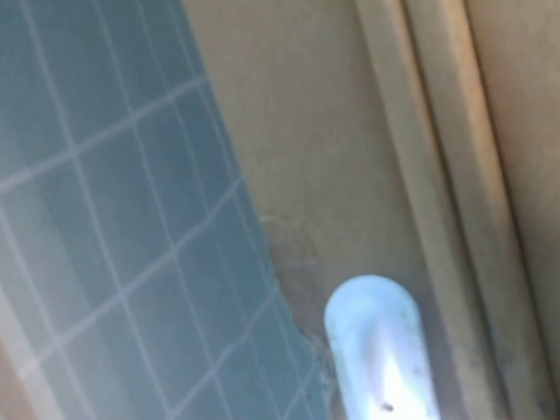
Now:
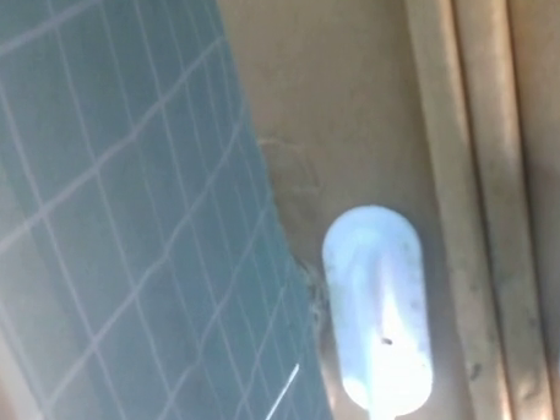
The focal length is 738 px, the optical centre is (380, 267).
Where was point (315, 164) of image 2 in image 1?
[312, 238]
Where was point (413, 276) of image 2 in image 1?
[413, 342]
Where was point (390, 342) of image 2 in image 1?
[391, 408]
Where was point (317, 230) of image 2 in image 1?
[319, 301]
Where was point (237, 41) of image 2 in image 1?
[233, 128]
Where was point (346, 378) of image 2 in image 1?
out of view
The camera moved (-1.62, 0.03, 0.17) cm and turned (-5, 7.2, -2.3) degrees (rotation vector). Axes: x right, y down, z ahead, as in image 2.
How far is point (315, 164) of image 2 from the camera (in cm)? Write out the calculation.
Match in image 1: (312, 238)
Lens distortion: small
Without the rotation = (312, 238) rotated by (5, -7.2, 2.3) degrees = (219, 167)
Disparity in x = 219 - 315 = -96 px
Pixels from centre = 219 - 380 = -161 px
Depth = (focal length * move right - pixels from centre * move ahead) / disparity = (738 * (-1.62) - (-161) * 0.17) / (-96) = (-1195.56 - (-27.37)) / (-96) = -1168.19 / (-96) = 12.2 cm
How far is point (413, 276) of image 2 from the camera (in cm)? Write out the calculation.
Match in image 1: (413, 342)
Lens distortion: small
Without the rotation = (413, 342) rotated by (5, -7.2, 2.3) degrees = (318, 277)
Disparity in x = 318 - 413 = -95 px
Pixels from centre = 318 - 380 = -62 px
Depth = (focal length * move right - pixels from centre * move ahead) / disparity = (738 * (-1.62) - (-62) * 0.17) / (-95) = (-1195.56 - (-10.54)) / (-95) = -1185.02 / (-95) = 12.5 cm
